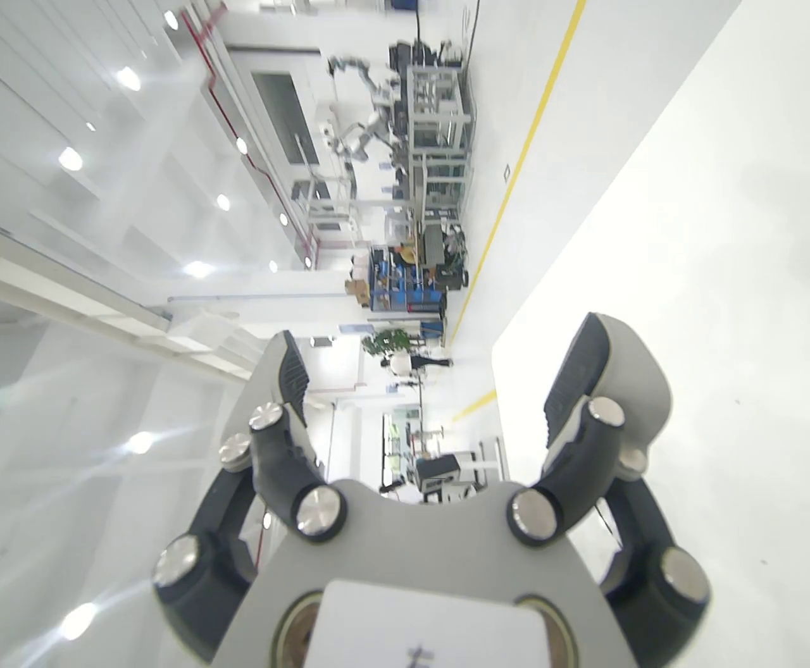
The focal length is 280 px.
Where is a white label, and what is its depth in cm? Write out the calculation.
Location: (367, 625)
Opposite edges: (316, 624), (543, 624)
Span in the image = 543 - 316 = 227 px
True span ≈ 3.7 cm
Depth = focal length * true span / span in the image = 280 * 3.7 / 227 = 4.6 cm
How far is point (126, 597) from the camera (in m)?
3.578
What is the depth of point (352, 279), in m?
5.774
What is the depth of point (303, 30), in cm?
512.5
